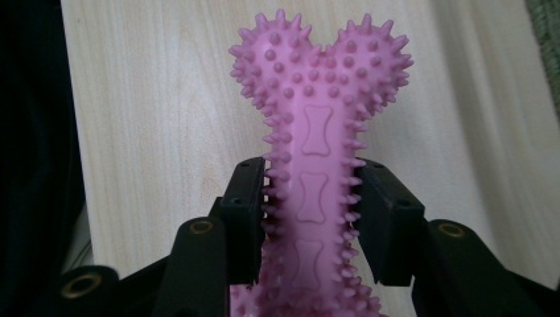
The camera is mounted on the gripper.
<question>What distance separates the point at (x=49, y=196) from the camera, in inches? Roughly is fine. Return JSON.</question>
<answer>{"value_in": 9}</answer>
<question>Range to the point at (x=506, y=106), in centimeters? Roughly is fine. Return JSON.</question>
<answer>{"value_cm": 14}</answer>
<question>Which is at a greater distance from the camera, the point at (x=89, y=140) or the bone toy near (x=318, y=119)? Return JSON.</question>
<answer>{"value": "point at (x=89, y=140)"}</answer>
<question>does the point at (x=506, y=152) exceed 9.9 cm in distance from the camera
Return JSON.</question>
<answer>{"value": true}</answer>
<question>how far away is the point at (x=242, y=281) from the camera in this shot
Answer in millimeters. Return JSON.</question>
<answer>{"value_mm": 73}</answer>
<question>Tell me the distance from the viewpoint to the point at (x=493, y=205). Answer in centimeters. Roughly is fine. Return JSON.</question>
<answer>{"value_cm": 14}</answer>
